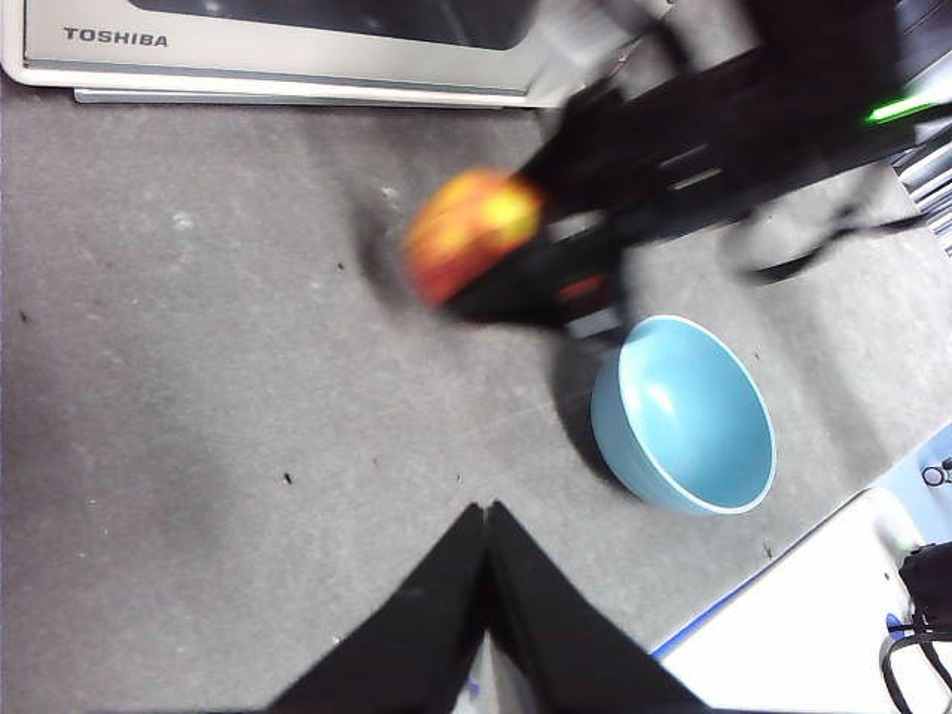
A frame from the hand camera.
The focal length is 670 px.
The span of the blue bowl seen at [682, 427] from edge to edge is 4.6 inches.
